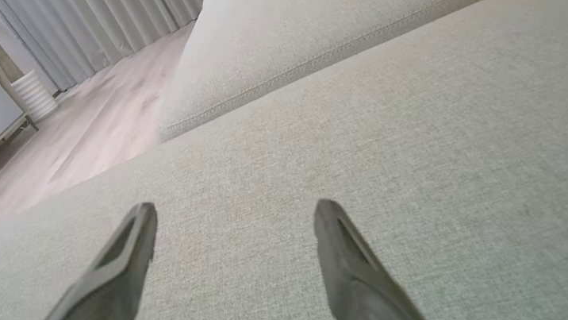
> Is pixel (120, 7) in front of pixel (381, 197), as seen from the camera? Write 1 for yes and 0 for no.
0
> How far is pixel (182, 144) from me, looking through this camera?
Approximately 42.3 centimeters
> Does pixel (83, 128) or pixel (567, 121) sit farther from the camera?
Pixel (83, 128)
> Tell me how far it is between pixel (83, 128) and pixel (231, 311).
Approximately 235.5 centimeters
> Does pixel (231, 311) appear closer to the camera than pixel (62, 44) in this picture? Write 1 for yes and 0 for no.
1
